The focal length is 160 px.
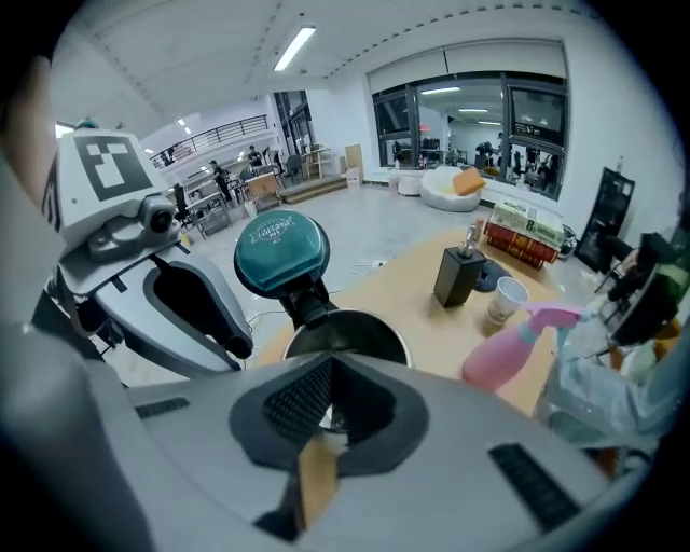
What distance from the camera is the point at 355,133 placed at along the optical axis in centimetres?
303.8

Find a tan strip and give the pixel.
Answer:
(315,474)

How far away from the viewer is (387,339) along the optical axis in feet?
0.417

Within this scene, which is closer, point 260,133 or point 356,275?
point 356,275

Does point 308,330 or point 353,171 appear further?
point 353,171

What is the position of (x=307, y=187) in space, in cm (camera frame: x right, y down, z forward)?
(-64.4, -196.5, 331.0)

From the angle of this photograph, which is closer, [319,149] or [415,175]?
[415,175]

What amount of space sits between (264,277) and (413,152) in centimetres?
389.8

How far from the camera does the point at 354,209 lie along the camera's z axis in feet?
7.735

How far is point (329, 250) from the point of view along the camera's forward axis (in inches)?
5.97

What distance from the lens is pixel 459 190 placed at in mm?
1717

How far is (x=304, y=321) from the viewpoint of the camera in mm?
132

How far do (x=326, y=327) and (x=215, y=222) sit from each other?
13.572ft

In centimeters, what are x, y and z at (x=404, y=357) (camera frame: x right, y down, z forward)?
(5.5, 6.6, 11.8)

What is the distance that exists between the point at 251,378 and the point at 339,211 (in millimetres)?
2531

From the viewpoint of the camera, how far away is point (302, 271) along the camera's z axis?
13.6 centimetres

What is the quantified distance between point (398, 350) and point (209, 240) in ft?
12.088

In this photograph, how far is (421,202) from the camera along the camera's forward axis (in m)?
2.251
